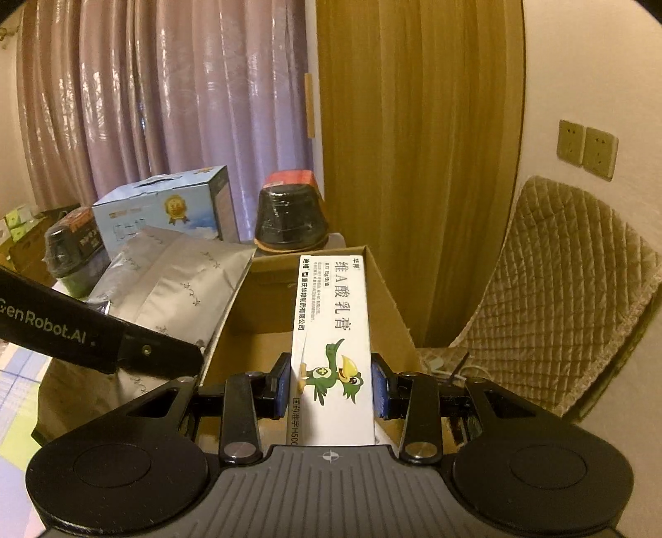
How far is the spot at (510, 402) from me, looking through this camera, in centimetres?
7.2

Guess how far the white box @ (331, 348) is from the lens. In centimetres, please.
13.5

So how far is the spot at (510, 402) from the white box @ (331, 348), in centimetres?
8.1

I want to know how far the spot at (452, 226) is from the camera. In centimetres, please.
72.8

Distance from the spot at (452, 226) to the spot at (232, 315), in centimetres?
57.2

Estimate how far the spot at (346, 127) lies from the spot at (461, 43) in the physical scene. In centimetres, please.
33.4

